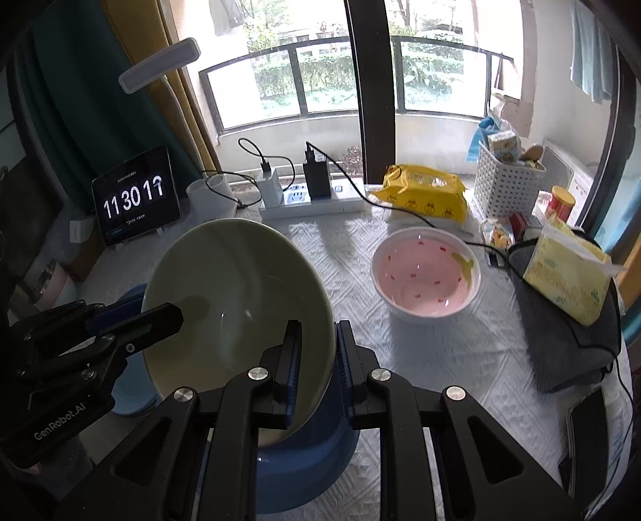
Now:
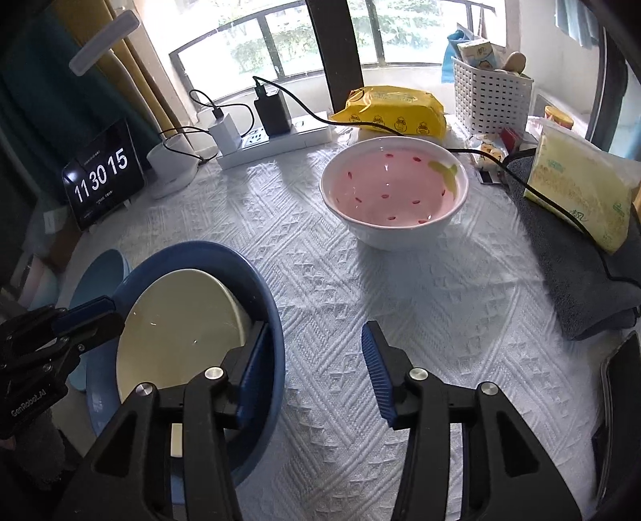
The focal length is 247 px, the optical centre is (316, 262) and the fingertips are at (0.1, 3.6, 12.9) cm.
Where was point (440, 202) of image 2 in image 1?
[456, 286]
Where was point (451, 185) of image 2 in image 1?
[467, 275]
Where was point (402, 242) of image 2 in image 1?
[425, 321]
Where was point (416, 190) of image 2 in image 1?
[438, 273]
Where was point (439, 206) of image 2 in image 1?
[454, 290]
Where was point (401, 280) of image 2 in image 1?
[421, 347]
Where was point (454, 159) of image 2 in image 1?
[472, 255]
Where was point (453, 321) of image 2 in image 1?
[456, 378]
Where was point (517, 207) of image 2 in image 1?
[515, 287]
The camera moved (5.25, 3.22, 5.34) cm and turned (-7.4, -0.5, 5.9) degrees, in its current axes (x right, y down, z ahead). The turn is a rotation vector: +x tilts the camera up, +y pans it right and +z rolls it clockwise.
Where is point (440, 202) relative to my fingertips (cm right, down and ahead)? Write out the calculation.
Match in image 1: (456, 286)
Lens distortion: too large to triangulate
Depth by eye ≈ 19.7 cm
Right of the camera ≈ 11.1 cm
Down from the camera ≈ -5.4 cm
From the fingertips = (right, down, depth) - fingertips = (11.1, -5.4, 19.7) - (0.1, 3.6, 12.9) = (11.0, -9.0, 6.8) cm
Would closing now pinch that exact spot? no
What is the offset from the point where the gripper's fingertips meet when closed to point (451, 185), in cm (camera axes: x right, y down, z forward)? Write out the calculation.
Match in image 1: (467, 275)
Lens distortion: too large to triangulate
Depth by eye ≈ 17.8 cm
Right of the camera ≈ 11.3 cm
Down from the camera ≈ -6.4 cm
From the fingertips = (right, down, depth) - fingertips = (11.3, -6.4, 17.8) - (0.1, 3.6, 12.9) = (11.2, -10.0, 4.9) cm
Would closing now pinch that exact spot? no
